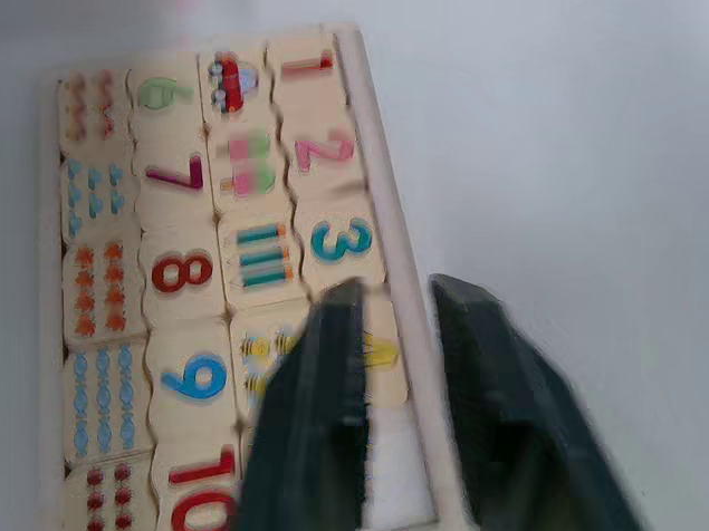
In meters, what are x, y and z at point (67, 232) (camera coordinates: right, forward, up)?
(-0.105, 0.152, 0.012)

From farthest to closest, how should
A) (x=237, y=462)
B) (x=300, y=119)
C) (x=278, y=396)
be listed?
(x=300, y=119)
(x=237, y=462)
(x=278, y=396)

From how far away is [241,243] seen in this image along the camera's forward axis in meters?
0.15

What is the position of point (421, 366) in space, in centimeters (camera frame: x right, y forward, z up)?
(2.2, 14.4, -3.4)

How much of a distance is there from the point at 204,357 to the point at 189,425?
0.85 inches

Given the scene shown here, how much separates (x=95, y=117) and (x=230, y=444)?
13.4cm

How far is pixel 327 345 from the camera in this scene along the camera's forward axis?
0.247 feet

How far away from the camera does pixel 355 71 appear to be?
0.17 metres

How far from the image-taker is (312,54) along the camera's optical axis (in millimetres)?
171

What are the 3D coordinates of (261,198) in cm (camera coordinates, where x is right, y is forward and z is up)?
(-3.4, 15.5, 2.5)

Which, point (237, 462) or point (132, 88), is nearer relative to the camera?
point (237, 462)

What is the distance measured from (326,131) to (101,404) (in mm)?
123

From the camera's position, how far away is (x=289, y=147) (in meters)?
0.16

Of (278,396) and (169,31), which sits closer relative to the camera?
(278,396)

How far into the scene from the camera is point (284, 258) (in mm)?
149

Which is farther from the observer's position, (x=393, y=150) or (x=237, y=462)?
(x=393, y=150)

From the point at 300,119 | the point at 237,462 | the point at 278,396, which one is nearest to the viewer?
the point at 278,396

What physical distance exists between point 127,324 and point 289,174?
0.08 metres

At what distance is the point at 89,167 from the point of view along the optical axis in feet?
0.52

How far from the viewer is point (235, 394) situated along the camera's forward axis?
13.8cm

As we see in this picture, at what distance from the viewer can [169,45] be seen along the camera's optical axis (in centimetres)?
18.1

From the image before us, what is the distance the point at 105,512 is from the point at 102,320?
60 mm

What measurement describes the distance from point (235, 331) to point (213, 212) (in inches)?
1.74
